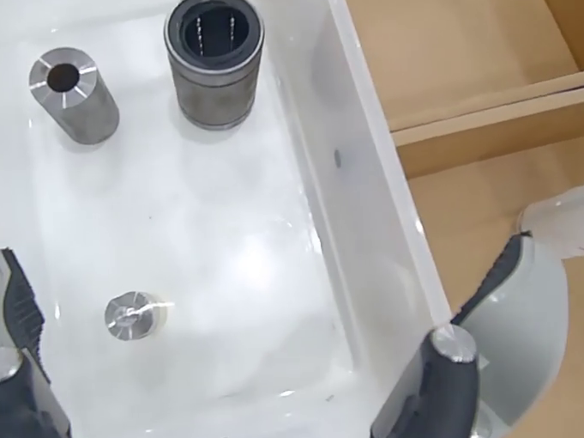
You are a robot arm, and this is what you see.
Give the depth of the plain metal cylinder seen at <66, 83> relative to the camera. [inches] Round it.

9 in

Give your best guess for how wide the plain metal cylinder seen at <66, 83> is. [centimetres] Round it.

4 cm

